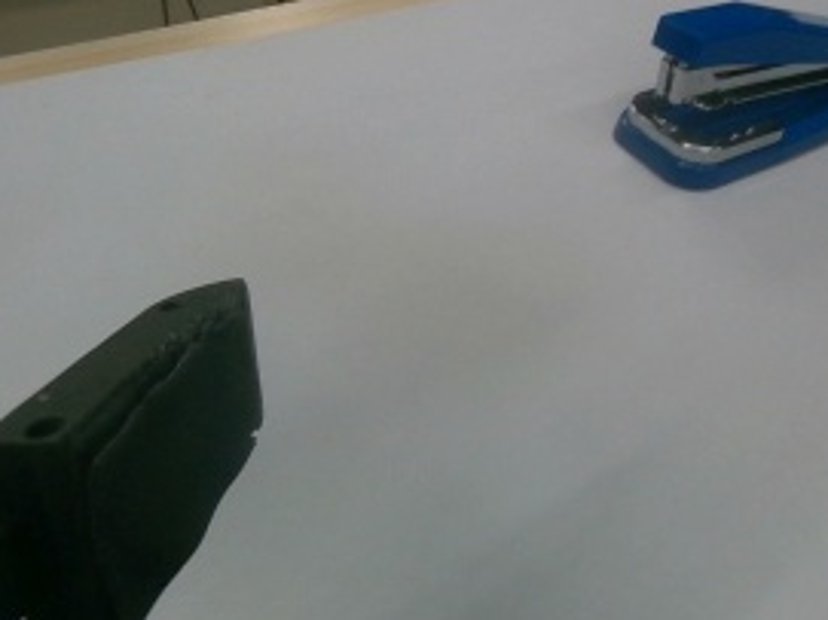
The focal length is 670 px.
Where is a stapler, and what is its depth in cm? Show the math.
Pixel: (771, 80)
Opposite edges: (714, 6), (775, 162)
Apparent size = sqrt((775 - 714)**2 + (162 - 6)**2) = 168 px
Real size ~ 6.8 cm
Depth = focal length * real size / apparent size = 670 * 6.8 / 168 = 27.1 cm
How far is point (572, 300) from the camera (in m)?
0.220
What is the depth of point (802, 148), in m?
0.282
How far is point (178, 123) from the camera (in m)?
0.303
